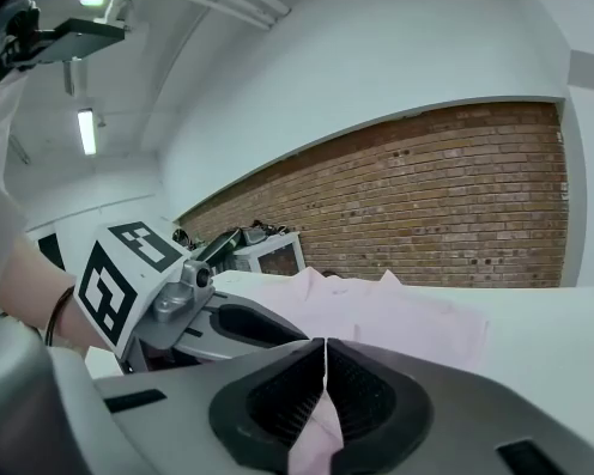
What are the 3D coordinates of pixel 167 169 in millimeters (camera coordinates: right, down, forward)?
(-2682, -1421, 3317)

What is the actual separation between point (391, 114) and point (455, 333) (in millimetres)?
1200

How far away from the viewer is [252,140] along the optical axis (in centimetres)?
164.3

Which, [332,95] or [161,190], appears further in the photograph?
[161,190]

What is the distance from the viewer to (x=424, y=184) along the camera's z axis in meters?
0.97

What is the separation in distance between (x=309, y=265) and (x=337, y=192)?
751 mm

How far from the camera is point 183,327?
0.12 meters

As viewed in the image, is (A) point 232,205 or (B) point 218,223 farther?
(B) point 218,223

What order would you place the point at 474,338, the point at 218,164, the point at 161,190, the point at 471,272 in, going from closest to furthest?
the point at 474,338, the point at 471,272, the point at 218,164, the point at 161,190

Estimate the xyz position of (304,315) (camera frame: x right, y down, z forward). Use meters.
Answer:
(0.012, 0.139, 0.304)

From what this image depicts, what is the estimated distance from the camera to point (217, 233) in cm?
277.0

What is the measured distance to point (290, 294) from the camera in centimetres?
39.6

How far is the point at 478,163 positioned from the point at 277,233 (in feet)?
5.27

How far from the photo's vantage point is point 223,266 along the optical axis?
58.02 inches

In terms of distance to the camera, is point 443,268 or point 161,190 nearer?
point 443,268

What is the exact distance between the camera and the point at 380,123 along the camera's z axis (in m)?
1.05

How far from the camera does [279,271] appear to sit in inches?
80.11

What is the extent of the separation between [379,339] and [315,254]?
1.48 m

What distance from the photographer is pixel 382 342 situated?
18.6cm

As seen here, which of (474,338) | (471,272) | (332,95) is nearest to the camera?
(474,338)

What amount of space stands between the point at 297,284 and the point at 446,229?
109.9cm

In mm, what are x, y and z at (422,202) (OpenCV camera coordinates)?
(807, -244, 1007)

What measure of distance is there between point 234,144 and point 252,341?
82.61 inches
